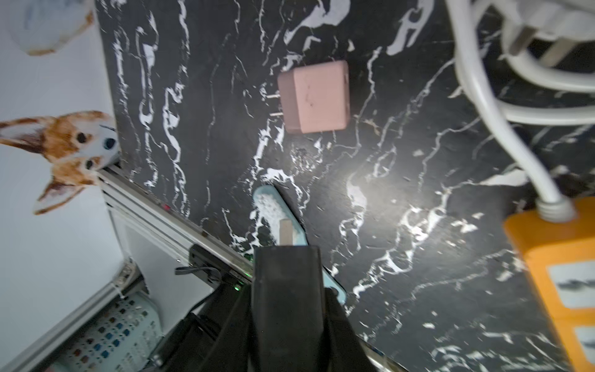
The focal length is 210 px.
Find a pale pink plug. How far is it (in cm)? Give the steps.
Pixel: (312, 87)
Endpoints: (281, 101), (348, 94)
Size in pixels = √((348 − 281)² + (101 − 94)²) = 67 px
True size ≈ 4.7 cm
Depth = focal length × true size / size in pixels = 210 × 4.7 / 67 = 14.7 cm
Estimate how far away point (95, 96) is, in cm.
31.5
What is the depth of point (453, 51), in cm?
12.2
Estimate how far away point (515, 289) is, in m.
0.167
